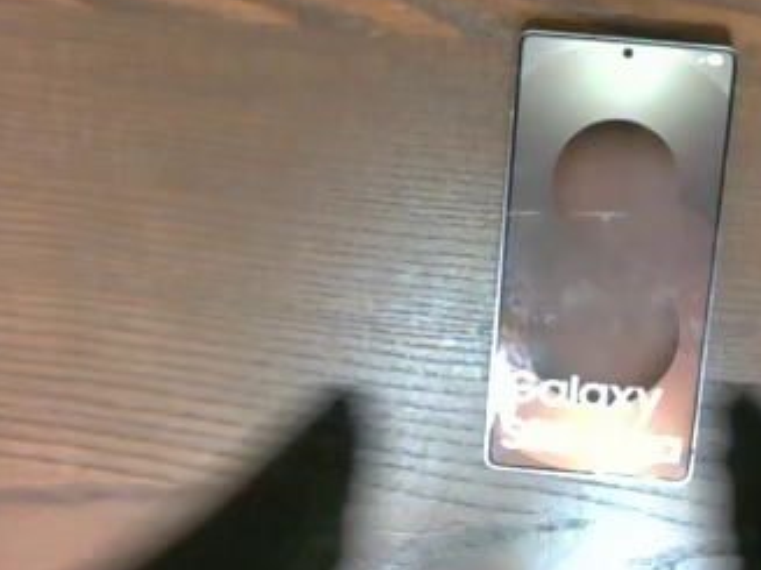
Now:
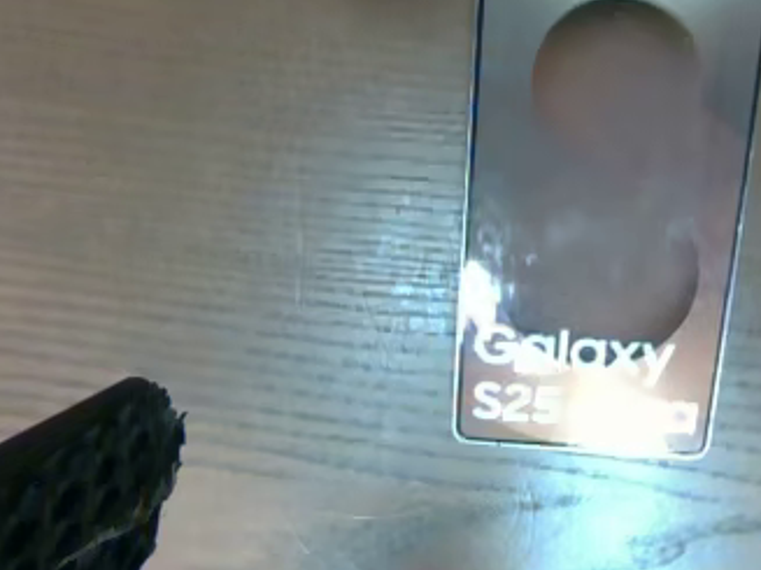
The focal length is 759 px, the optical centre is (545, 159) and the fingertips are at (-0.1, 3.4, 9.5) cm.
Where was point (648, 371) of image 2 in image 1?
[641, 410]
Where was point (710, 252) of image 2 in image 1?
[688, 316]
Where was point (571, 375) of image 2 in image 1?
[579, 413]
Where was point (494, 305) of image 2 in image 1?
[520, 356]
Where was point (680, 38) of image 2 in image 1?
[663, 150]
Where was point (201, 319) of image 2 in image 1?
[291, 364]
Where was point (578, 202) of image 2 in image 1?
[587, 274]
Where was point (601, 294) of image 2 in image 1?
[603, 348]
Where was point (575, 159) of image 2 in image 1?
[584, 241]
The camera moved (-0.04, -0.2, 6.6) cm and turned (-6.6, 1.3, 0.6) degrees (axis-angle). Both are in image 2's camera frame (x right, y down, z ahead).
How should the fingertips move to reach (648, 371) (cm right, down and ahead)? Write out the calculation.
Same point in image 1: (641, 410)
Lens distortion: small
Without the rotation = (641, 410) rotated by (6.6, -1.3, -0.6) degrees = (623, 315)
Shift in y = 315 - 371 = -56 px
Pixels from centre = 315 - 159 = 156 px
Depth = (focal length * move down - pixels from centre * move ahead) / shift = (759 * (-0.2) - 156 * 6.6) / (-56) = (-151.8 - 1029.6) / (-56) = -1181.4 / (-56) = 21.1 cm
Right of the camera = (x - centre x) * depth / focal length = (648 - 545) * 21.1 / 759 = 2.9 cm
Down from the camera = (y - centre y) * depth / focal length = (371 - 159) * 21.1 / 759 = 5.9 cm
Offset = (right, down, depth) - fingertips = (2.9, 5.9, 21.1) - (-0.1, 3.4, 9.5) = (3.0, 2.5, 11.6) cm
If I closed now, would that point be between the fingertips? no
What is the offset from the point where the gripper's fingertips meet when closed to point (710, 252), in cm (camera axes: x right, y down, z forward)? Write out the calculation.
Same point in image 1: (688, 316)
Lens distortion: small
Without the rotation = (688, 316) rotated by (6.6, -1.3, -0.6) degrees = (669, 225)
Shift in x = 669 - 710 = -41 px
Pixels from centre = 669 - 545 = 124 px
Depth = (focal length * move right - pixels from centre * move ahead) / shift = (759 * (-0.04) - 124 * 6.6) / (-41) = (-30.36 - 818.4) / (-41) = -848.76 / (-41) = 20.7 cm
Right of the camera = (x - centre x) * depth / focal length = (710 - 545) * 20.7 / 759 = 4.5 cm
Down from the camera = (y - centre y) * depth / focal length = (252 - 159) * 20.7 / 759 = 2.5 cm
Offset = (right, down, depth) - fingertips = (4.5, 2.5, 20.7) - (-0.1, 3.4, 9.5) = (4.6, -0.9, 11.2) cm
If I closed now, would that point be between the fingertips? no
